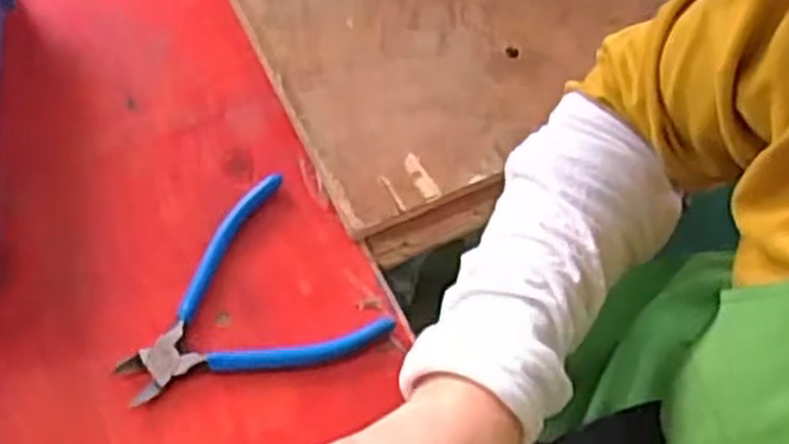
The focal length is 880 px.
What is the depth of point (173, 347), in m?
0.488
